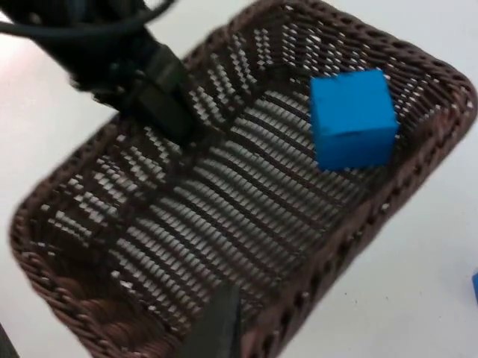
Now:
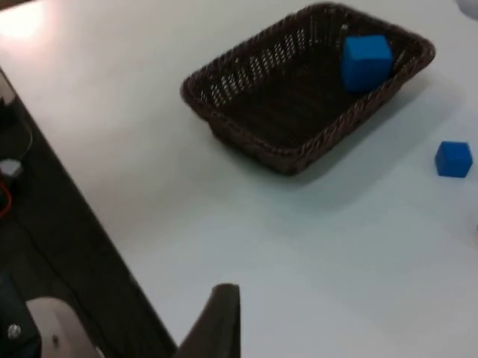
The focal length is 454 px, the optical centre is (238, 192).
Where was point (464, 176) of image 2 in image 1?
out of view
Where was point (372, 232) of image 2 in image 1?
out of view
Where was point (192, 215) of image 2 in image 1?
out of view
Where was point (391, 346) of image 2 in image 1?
out of view
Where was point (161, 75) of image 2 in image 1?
hidden
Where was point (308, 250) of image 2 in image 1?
out of view
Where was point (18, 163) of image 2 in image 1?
out of view
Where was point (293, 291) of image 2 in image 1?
out of view
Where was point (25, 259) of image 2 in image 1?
out of view
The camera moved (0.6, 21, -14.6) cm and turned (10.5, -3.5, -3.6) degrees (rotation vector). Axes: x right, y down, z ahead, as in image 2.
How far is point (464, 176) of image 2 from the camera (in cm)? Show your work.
Same point in image 1: out of view, so can't triangulate
Depth ≈ 51.3 cm
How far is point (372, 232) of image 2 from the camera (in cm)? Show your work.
Same point in image 1: out of view, so can't triangulate
Depth ≈ 47.1 cm
